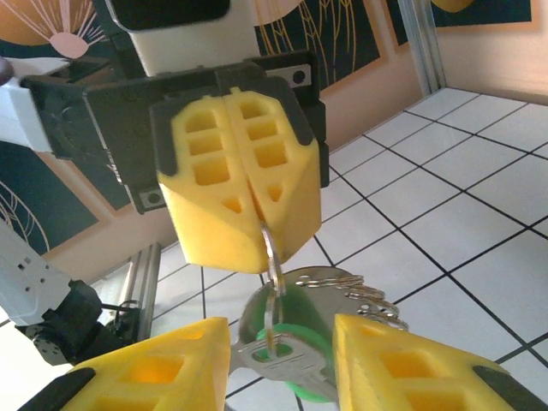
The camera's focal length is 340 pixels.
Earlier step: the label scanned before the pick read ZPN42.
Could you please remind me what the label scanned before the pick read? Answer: The label scanned before the pick read ZPN42.
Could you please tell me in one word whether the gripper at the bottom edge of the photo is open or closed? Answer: Open
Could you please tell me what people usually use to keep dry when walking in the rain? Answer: An umbrella or raincoat.
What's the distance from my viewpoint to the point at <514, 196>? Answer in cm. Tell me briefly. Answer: About 40.2 centimeters.
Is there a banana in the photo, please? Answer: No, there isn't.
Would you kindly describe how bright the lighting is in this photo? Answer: Bright and well lit.
